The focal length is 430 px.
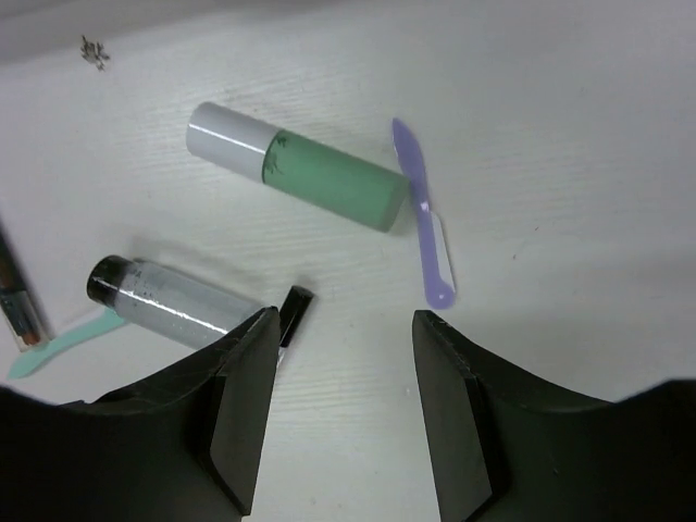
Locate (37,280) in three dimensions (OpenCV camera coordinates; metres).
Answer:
(-0.200, 0.014, 0.276)

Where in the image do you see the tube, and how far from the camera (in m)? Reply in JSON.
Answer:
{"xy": [315, 179], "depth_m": 0.211}

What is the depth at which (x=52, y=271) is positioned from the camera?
0.897 feet

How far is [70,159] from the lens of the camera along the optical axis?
26.2 cm

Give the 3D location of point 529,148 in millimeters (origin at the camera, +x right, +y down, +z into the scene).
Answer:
(96, -58, 221)

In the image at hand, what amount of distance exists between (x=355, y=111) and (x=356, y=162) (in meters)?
0.04

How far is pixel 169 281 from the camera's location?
0.24m

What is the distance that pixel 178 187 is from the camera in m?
0.25

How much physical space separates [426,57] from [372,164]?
66 mm

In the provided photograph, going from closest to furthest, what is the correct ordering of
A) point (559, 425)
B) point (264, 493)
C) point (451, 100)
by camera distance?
point (559, 425) < point (451, 100) < point (264, 493)

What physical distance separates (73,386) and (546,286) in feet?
0.99

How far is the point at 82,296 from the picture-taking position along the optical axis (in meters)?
0.27

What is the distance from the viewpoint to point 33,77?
25.9 centimetres

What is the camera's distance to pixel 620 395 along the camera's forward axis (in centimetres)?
22.9

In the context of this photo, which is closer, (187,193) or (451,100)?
(451,100)

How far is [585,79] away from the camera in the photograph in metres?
0.21

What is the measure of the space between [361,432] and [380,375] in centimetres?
3.7

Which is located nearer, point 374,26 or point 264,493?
point 374,26
